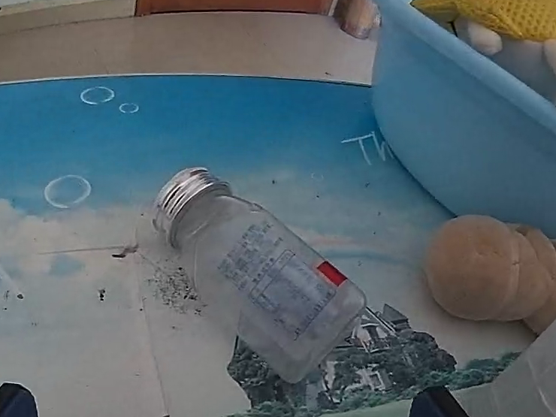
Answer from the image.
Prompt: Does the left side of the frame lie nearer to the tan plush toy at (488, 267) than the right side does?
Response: No

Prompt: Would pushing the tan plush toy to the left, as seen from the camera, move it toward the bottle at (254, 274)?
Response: Yes

